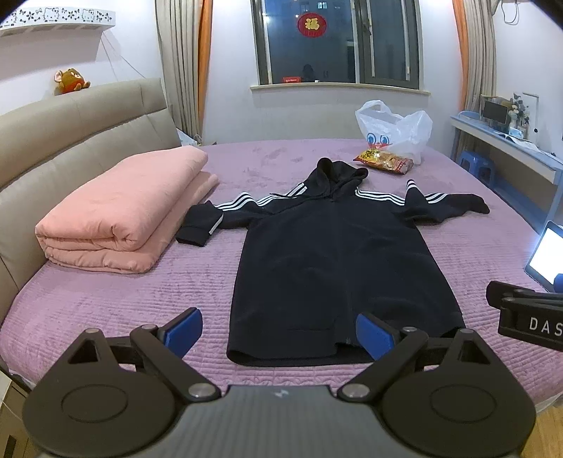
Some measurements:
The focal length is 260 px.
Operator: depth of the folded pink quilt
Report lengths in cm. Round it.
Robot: 61
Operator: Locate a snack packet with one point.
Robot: (383, 162)
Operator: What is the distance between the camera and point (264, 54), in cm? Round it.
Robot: 187
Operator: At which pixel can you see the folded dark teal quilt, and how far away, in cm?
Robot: no folded dark teal quilt in this image
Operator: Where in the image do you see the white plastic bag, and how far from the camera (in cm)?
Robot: (393, 130), 127 cm
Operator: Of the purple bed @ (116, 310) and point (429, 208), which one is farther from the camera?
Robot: point (429, 208)
